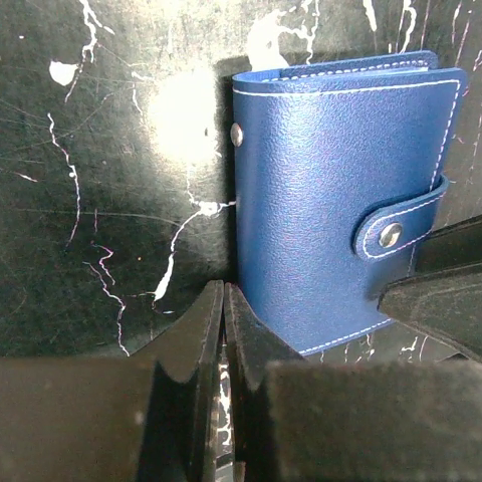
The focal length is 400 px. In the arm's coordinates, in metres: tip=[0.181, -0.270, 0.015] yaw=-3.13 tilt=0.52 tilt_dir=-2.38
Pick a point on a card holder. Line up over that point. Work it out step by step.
Card holder: at (342, 141)
Where the gripper would land: (222, 292)
Error right in the image ≈ 0.030 m
Error up in the image ≈ 0.060 m
Image right, in the arm's axes = (cos(yaw), sin(yaw)) = (cos(-3.13), sin(-3.13)) = (-1.000, -0.012)
Image up, in the arm's axes = (-sin(yaw), cos(yaw)) = (0.012, -1.000)
Move = error right · image right + error up · image up = 0.030 · (-1.000, -0.012) + 0.060 · (0.012, -1.000) = (-0.029, -0.060) m
Target = tip + move = (0.181, -0.270) + (-0.029, -0.060) = (0.152, -0.330) m
Distance to move = √((-0.029)² + (-0.060)²) = 0.067 m
Lined up before the move (within 0.02 m)? 0.067 ≥ 0.02, so no
